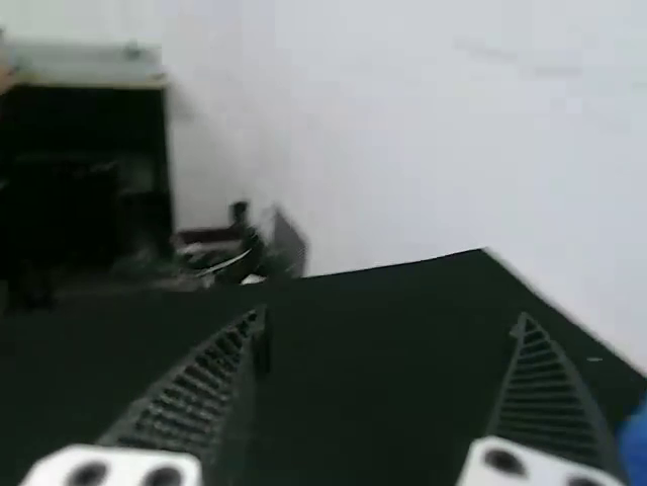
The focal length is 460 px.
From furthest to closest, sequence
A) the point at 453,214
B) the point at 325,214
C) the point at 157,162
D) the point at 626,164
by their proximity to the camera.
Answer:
the point at 157,162
the point at 325,214
the point at 453,214
the point at 626,164

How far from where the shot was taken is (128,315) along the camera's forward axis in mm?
398

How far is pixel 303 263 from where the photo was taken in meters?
1.264

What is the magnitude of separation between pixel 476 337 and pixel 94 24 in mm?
1633

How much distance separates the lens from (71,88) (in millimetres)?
1447

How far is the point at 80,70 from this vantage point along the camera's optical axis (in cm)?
144.8

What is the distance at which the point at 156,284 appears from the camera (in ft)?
5.383

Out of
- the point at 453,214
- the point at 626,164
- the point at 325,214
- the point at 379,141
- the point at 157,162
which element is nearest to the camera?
the point at 626,164

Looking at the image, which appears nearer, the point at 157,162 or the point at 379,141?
the point at 379,141

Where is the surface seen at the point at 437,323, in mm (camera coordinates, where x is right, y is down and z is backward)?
(114, 81, -436)

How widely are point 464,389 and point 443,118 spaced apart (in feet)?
1.416

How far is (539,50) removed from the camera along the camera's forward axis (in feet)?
1.688

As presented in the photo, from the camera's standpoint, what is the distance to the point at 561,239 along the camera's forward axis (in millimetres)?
504

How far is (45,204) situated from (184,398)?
5.761 ft

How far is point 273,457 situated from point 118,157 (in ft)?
5.064

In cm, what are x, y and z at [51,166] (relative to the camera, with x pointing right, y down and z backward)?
(-88.9, -23.9, -153.9)

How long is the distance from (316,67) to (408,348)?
0.858 meters

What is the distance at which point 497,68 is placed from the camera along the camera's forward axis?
0.573 metres

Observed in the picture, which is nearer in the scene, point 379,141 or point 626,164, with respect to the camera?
point 626,164

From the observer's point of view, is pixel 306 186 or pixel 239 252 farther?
pixel 239 252

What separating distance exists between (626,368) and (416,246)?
37.9 cm

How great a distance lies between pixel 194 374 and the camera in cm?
9.9

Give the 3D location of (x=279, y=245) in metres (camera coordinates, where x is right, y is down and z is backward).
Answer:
(-0.121, 0.024, -1.462)
